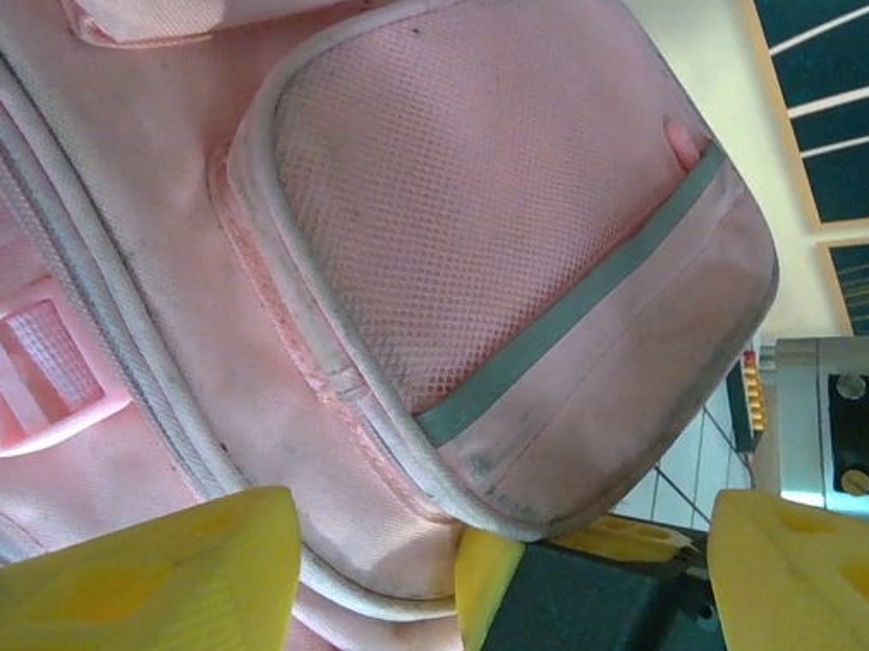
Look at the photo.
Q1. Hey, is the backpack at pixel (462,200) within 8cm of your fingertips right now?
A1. no

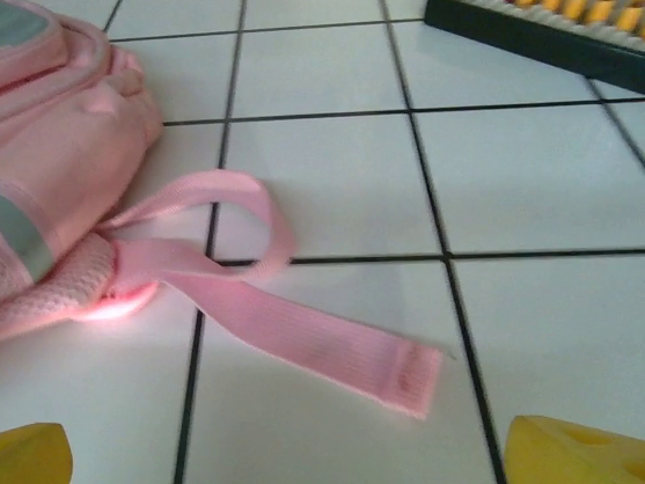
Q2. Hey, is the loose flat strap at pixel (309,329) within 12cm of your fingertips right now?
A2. yes

